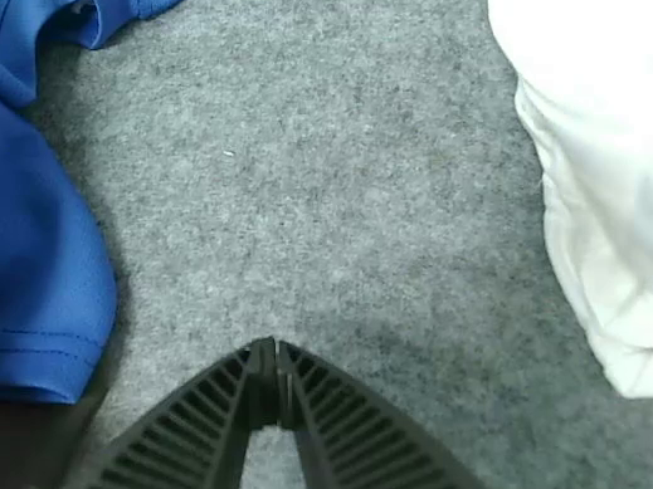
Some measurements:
### What's the z-distance of the surface at <74, 175> from the camera?
19.1 centimetres

### What's the z-distance of the surface at <160, 128> from the camera?
19.6 centimetres

### What's the z-distance of the surface at <351, 94> from the camera?
19.5 centimetres

### What's the z-distance of the surface at <503, 49> from the camera?
19.1 centimetres

### What's the z-distance of the surface at <195, 371> from the camera?
16.2 centimetres

